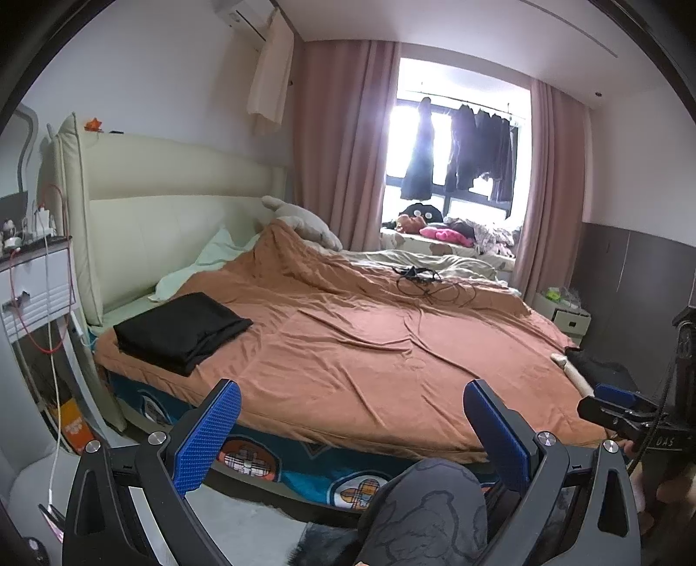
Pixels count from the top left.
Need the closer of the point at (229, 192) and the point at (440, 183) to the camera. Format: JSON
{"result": "point at (229, 192)"}

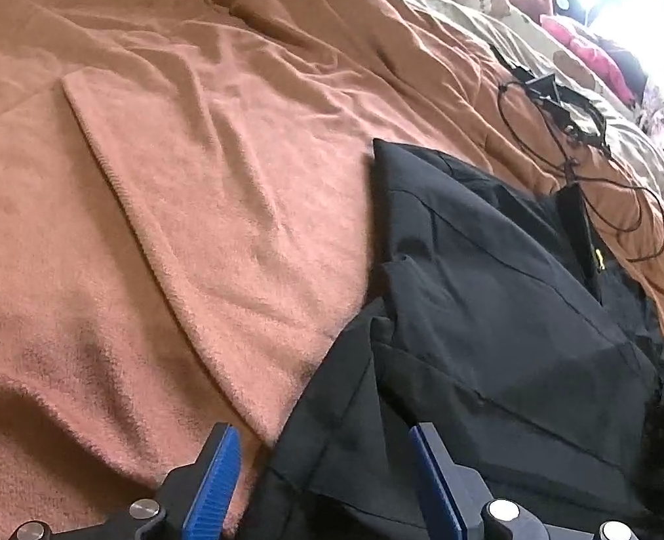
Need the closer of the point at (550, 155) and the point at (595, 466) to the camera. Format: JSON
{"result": "point at (595, 466)"}

